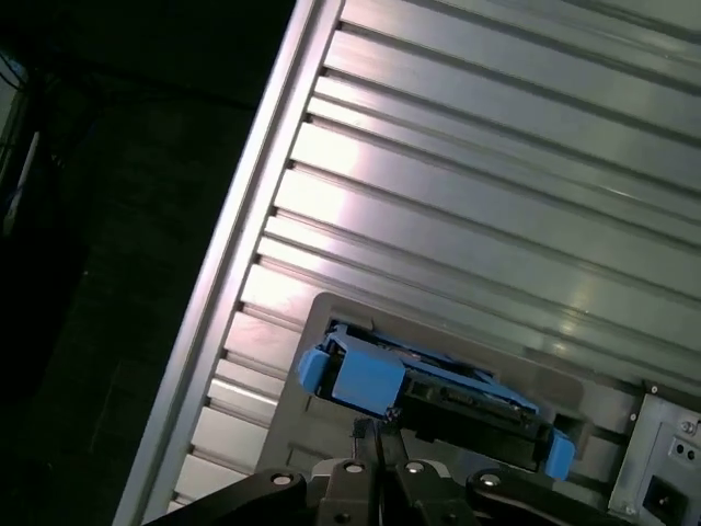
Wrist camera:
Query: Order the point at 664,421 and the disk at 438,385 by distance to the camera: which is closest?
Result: the disk at 438,385
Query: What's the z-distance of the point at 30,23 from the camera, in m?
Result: 1.160m
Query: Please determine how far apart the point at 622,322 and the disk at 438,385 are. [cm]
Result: 22.9cm
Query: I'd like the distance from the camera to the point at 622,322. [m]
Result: 0.334m
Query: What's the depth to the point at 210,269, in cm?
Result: 34.3cm
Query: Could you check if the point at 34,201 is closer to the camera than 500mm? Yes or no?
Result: no
